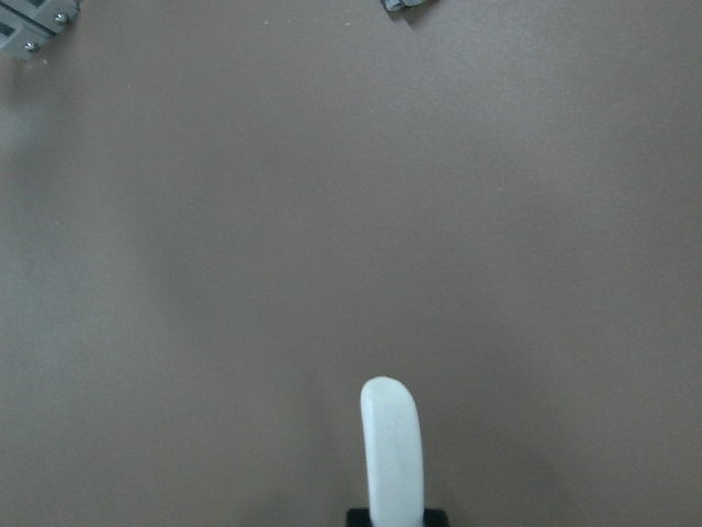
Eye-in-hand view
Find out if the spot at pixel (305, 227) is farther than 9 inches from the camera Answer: yep
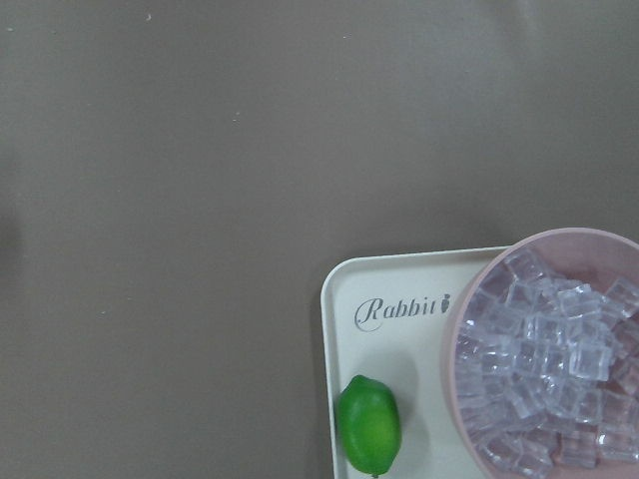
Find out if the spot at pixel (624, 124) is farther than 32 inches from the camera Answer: nope
